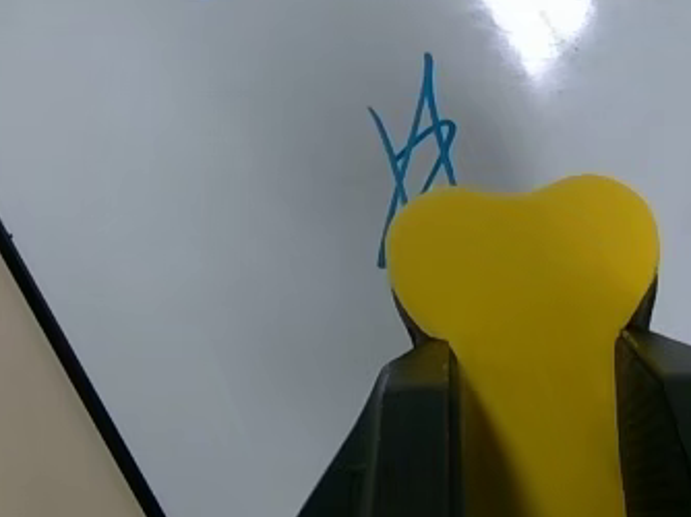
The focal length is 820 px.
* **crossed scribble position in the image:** [410, 172]
